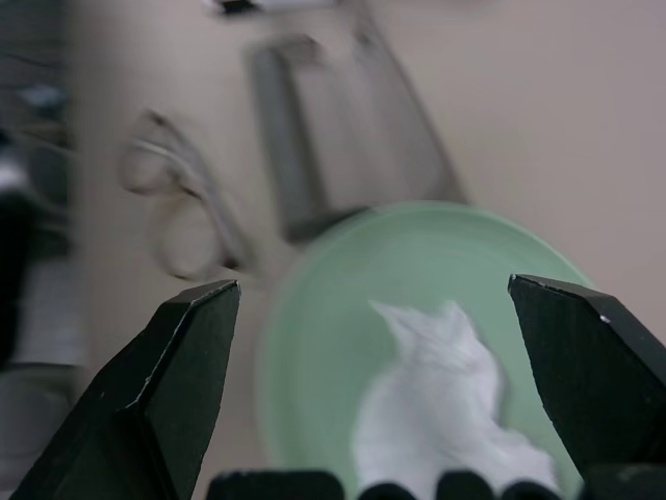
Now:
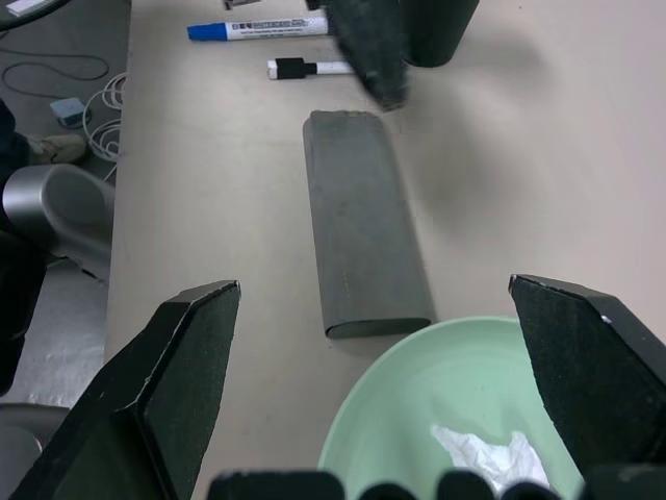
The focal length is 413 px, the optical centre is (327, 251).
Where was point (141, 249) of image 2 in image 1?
[111, 202]
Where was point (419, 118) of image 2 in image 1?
[370, 41]
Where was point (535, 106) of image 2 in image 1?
[488, 14]
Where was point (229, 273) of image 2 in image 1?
[197, 213]
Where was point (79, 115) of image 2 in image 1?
[53, 101]
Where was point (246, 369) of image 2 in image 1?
hidden
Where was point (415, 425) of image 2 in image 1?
[385, 326]
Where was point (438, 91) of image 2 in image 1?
[388, 11]
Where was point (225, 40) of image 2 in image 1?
out of view
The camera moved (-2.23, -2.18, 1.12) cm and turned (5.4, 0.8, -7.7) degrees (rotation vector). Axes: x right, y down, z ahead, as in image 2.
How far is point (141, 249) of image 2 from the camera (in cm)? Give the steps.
Match in image 1: (111, 202)
Lens distortion: small
Without the rotation = (111, 202) rotated by (-5.4, -0.8, 7.7) degrees = (112, 212)
Disparity in y = 212 − 249 = -37 px
Pixels from centre = 212 − 251 = -39 px
Depth = (focal length × move down − pixels from centre × move ahead) / disparity = (413 × (-2.18) − (-39) × 1.12) / (-37) = (-900.34 − (-43.68)) / (-37) = -856.66 / (-37) = 23.2 cm
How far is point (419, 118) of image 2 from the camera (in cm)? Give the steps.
Match in image 1: (370, 41)
Lens distortion: small
Without the rotation = (370, 41) rotated by (-5.4, -0.8, 7.7) degrees = (387, 95)
Disparity in x = 387 − 419 = -32 px
Pixels from centre = 387 − 327 = 60 px
Depth = (focal length × move right − pixels from centre × move ahead) / disparity = (413 × (-2.23) − 60 × 1.12) / (-32) = (-920.99 − 67.2) / (-32) = -988.19 / (-32) = 30.9 cm
